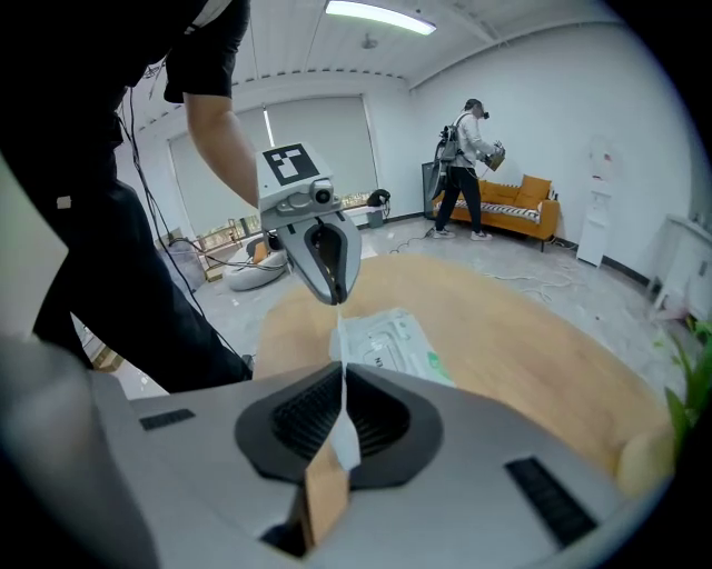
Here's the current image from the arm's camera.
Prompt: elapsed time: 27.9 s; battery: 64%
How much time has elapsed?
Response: 27.9 s

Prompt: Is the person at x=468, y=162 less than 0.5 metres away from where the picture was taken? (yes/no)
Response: no

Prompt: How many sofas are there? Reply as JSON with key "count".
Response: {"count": 1}

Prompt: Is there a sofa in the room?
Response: Yes, there is a sofa against the back wall.

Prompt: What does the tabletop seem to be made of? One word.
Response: Wood

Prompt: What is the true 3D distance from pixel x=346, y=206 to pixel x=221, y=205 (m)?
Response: The 3D distance between pixel x=346, y=206 and pixel x=221, y=205 comes to 2.21 metres.

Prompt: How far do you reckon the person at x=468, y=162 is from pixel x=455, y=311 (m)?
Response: The straight-line distance between the person at x=468, y=162 and pixel x=455, y=311 is 1.95 metres.

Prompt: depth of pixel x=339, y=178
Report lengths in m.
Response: The distance from the camera to pixel x=339, y=178 is 2.73 metres.

